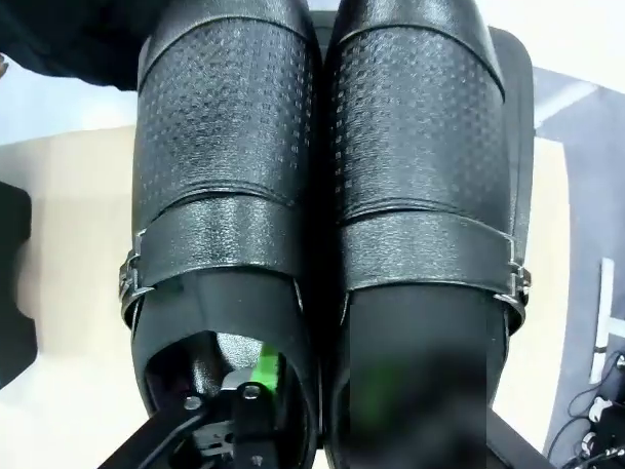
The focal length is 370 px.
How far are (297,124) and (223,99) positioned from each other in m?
0.025

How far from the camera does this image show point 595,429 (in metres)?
1.002

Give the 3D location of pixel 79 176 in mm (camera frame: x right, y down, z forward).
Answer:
(-209, -54, 287)

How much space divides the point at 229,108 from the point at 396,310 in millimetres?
75

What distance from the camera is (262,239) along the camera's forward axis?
9.9cm

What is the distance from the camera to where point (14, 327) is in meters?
0.253

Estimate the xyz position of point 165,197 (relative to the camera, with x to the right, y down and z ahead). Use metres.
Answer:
(-0.044, -0.011, 0.105)

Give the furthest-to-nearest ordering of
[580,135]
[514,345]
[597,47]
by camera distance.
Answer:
[580,135], [597,47], [514,345]

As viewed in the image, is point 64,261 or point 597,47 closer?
point 64,261

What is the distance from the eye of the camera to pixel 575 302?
108.2 centimetres

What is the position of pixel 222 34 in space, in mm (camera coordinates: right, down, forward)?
(-30, -67, 109)

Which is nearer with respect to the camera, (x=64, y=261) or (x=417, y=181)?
(x=417, y=181)

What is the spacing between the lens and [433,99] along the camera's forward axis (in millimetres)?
104

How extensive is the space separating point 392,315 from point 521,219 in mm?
128

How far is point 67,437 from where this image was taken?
27.5 centimetres

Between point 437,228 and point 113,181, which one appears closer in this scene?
point 437,228

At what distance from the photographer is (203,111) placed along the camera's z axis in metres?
0.107

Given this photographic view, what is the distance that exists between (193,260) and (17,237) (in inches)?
11.68

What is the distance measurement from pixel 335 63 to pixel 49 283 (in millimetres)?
316

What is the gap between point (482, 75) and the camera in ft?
0.361

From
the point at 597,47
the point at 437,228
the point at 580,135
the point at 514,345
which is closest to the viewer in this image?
the point at 437,228

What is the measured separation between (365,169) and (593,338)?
4.844ft

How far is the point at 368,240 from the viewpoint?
0.324 feet
